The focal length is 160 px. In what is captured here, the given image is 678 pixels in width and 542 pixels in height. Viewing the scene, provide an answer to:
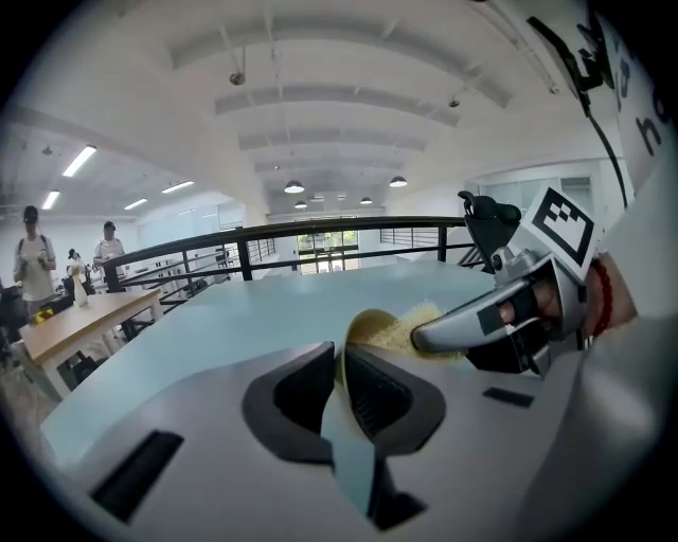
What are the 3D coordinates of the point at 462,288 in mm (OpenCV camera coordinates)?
(385, 69, 421)

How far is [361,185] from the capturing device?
613.0 centimetres

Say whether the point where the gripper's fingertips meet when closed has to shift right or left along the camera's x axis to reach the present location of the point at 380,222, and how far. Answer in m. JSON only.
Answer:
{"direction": "right", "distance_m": 0.264}

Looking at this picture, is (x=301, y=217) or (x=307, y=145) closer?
(x=307, y=145)

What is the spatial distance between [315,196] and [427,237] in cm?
468.7

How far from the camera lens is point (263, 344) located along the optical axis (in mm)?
274

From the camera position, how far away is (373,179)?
18.989 feet

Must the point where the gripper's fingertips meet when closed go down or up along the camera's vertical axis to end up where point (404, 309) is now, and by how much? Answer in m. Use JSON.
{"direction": "down", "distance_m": 0.051}

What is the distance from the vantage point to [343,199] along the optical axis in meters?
6.536

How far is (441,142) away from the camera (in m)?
3.468

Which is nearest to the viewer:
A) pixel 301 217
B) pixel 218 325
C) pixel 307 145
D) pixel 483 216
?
pixel 218 325

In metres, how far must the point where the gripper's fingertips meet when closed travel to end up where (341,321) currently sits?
0.245

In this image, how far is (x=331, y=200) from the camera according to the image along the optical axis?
21.383 ft

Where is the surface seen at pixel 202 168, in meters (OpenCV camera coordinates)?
(-2.649, -1.917, 2.288)

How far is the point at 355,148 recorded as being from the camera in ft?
13.568

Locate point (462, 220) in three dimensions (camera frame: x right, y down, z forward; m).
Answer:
(1.030, -0.377, 1.104)

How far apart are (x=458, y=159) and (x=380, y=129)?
7.534ft

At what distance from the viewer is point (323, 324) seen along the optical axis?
33.5 centimetres

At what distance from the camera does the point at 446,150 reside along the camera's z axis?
3.484m

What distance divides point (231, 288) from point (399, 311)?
65.8 centimetres

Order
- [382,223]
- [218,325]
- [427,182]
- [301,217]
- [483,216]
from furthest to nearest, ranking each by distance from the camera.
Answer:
[301,217] > [427,182] > [382,223] > [483,216] > [218,325]

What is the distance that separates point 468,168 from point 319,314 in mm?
5306

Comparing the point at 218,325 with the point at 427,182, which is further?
the point at 427,182

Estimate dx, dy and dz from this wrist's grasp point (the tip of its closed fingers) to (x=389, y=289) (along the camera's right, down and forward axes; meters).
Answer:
(0.157, 0.022, 0.388)

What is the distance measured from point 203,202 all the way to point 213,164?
2.380 metres

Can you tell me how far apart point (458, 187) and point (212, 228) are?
7880 millimetres
